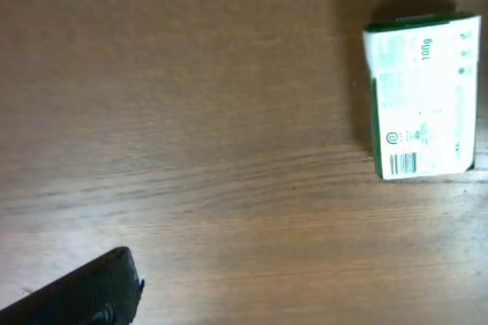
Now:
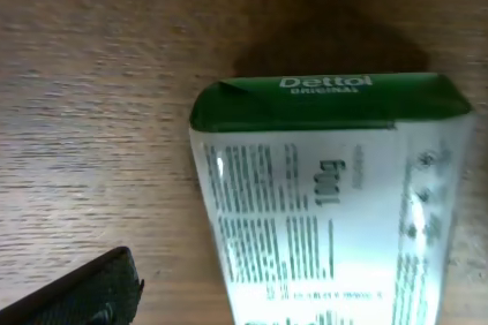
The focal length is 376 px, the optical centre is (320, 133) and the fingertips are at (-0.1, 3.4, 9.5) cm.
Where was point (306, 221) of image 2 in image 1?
[415, 70]
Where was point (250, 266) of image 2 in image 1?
[391, 98]
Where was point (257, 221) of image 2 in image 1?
[395, 73]
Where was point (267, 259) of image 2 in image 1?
[398, 93]
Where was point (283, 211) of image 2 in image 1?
[406, 66]
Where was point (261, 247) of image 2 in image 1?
[395, 86]
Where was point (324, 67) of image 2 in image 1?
[409, 13]
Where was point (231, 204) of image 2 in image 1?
[384, 65]
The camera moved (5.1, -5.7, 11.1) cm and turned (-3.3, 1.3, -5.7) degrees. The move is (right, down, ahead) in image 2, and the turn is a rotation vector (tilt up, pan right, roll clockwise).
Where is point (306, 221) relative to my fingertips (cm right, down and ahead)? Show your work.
In image 1: (415, 70)
Lens distortion: small
With the camera's turn undone = (415, 70) rotated by (3.3, -1.3, 5.7) degrees = (414, 57)
Shift in y = 57 - 221 = -164 px
Pixels from centre = 57 - 133 = -76 px
Depth = (focal length · move down - pixels from centre · move ahead) / shift = (376 · (-5.7) - (-76) · 11.1) / (-164) = (-2143.2 - (-843.6)) / (-164) = -1299.6 / (-164) = 7.9 cm
Right of the camera = (x - centre x) · depth / focal length = (306 - 320) · 7.9 / 376 = -0.3 cm
Down from the camera = (y - centre y) · depth / focal length = (221 - 133) · 7.9 / 376 = 1.8 cm
From the fingertips = (right, down, depth) - fingertips = (-0.3, 1.8, 7.9) - (-0.1, 3.4, 9.5) = (-0.2, -1.6, -1.6) cm
Would closing now pinch that exact spot? no
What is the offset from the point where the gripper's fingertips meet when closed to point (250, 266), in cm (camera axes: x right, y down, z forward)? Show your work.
In image 1: (391, 98)
Lens distortion: small
With the camera's turn undone = (391, 98) rotated by (3.3, -1.3, 5.7) degrees = (387, 83)
Shift in y = 83 - 266 = -183 px
Pixels from centre = 83 - 133 = -50 px
Depth = (focal length · move down - pixels from centre · move ahead) / shift = (376 · (-5.7) - (-50) · 11.1) / (-183) = (-2143.2 - (-555)) / (-183) = -1588.2 / (-183) = 8.7 cm
Right of the camera = (x - centre x) · depth / focal length = (250 - 320) · 8.7 / 376 = -1.6 cm
Down from the camera = (y - centre y) · depth / focal length = (266 - 133) · 8.7 / 376 = 3.1 cm
From the fingertips = (right, down, depth) - fingertips = (-1.6, 3.1, 8.7) - (-0.1, 3.4, 9.5) = (-1.5, -0.3, -0.8) cm
Would closing now pinch that exact spot? yes
